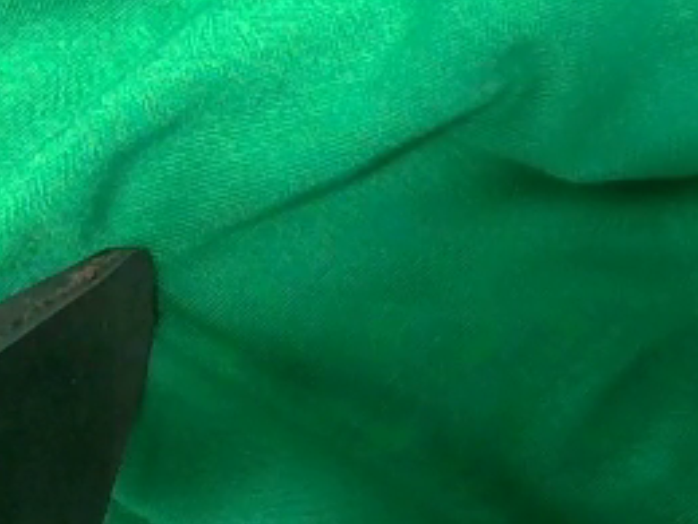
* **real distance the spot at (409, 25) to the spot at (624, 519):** 7.4 cm.
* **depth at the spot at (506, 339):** 14.3 cm.
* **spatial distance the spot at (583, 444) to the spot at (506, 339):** 1.9 cm.
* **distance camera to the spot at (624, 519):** 14.7 cm.
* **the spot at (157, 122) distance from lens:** 13.9 cm.
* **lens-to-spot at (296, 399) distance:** 15.0 cm.
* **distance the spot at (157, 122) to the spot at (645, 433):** 7.8 cm.
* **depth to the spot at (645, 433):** 14.5 cm.
